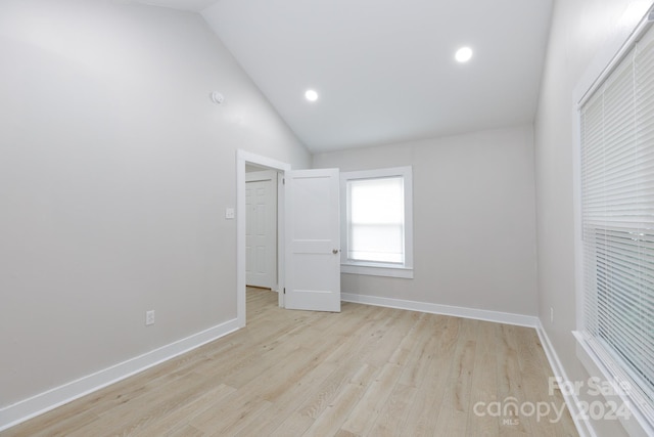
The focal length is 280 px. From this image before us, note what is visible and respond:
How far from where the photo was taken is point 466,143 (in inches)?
143

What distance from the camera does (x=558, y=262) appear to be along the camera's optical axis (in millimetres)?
2102

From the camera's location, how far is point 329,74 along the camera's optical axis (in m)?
3.23

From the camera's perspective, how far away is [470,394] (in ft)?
6.55

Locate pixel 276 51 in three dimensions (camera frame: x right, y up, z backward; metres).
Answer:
(-0.55, 1.82, -3.11)

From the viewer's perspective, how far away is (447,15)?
2.44 m

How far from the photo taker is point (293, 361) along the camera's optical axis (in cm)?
250

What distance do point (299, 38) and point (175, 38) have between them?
118 cm

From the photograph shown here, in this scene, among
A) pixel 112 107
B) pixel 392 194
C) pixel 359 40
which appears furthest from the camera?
pixel 392 194

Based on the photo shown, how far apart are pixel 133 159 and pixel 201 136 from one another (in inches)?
28.6

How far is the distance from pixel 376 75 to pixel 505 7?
1219mm

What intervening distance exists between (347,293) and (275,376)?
2.25 m

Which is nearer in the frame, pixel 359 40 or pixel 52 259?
pixel 52 259

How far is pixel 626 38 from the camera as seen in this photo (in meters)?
1.01

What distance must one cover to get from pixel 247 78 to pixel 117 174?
6.42 ft

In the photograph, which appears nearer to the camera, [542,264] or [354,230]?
[542,264]

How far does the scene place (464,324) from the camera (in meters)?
3.34

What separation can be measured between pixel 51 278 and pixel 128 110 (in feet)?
4.50

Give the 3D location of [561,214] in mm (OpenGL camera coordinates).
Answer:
(1641, 29, -1989)

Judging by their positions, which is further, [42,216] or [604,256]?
[42,216]

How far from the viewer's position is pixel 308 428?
1.69 meters

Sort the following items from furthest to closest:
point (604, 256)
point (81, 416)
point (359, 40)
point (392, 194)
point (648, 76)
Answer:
point (392, 194), point (359, 40), point (81, 416), point (604, 256), point (648, 76)

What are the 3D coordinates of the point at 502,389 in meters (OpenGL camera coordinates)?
(1.26, -1.23, -2.04)
